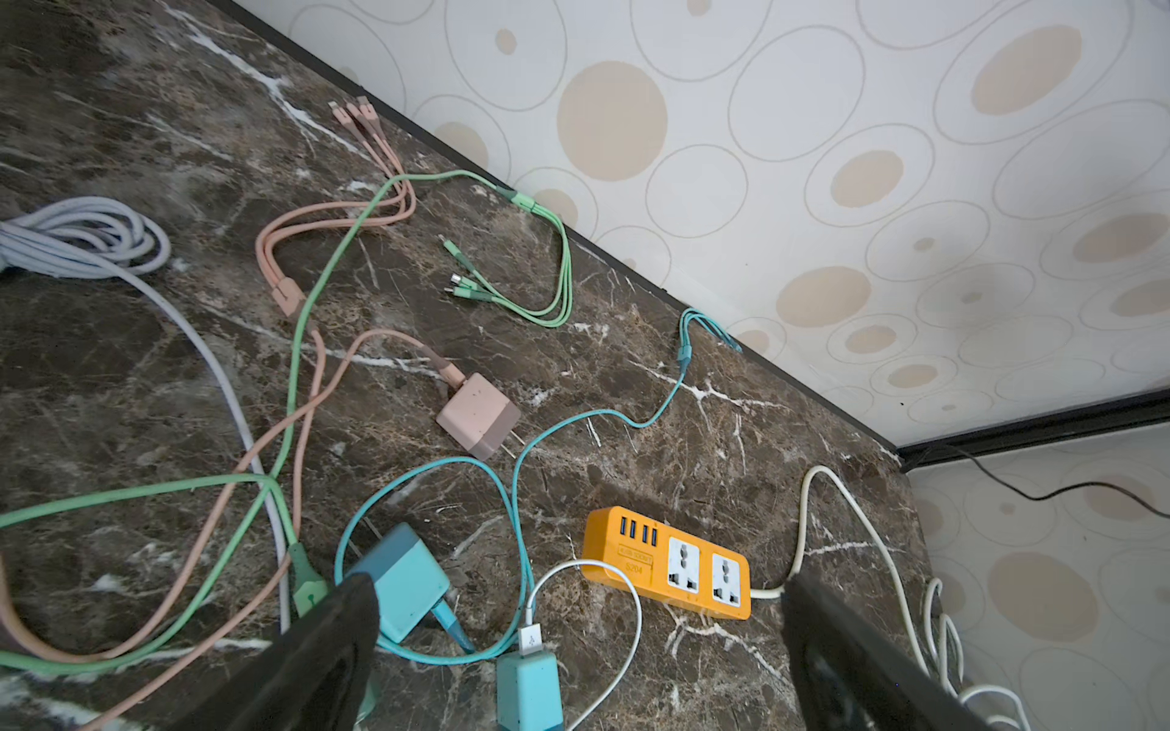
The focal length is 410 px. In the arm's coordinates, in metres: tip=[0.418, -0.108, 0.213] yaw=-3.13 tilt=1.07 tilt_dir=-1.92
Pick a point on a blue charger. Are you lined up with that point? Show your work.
Blue charger: pixel (412, 585)
Spot straight below the gripper: (400, 605)
Gap right in the picture ≈ 0.005 m
Gap up in the picture ≈ 0.010 m
Picture right, in the arm's axes = (cos(yaw), sin(yaw)) = (cos(-3.13), sin(-3.13)) = (-1.000, -0.012)
Picture up, in the arm's axes = (-sin(yaw), cos(yaw)) = (0.012, -1.000)
Move = gap right * picture right + gap up * picture up = 0.005 * (-1.000, -0.012) + 0.010 * (0.012, -1.000) = (-0.005, -0.010) m
Goal = tip + move = (0.418, -0.108) + (-0.005, -0.010) = (0.413, -0.118) m
Distance to move = sqrt((-0.005)^2 + (-0.010)^2) = 0.011 m
Lined up (within 0.02 m)? 0.011 < 0.02, so yes
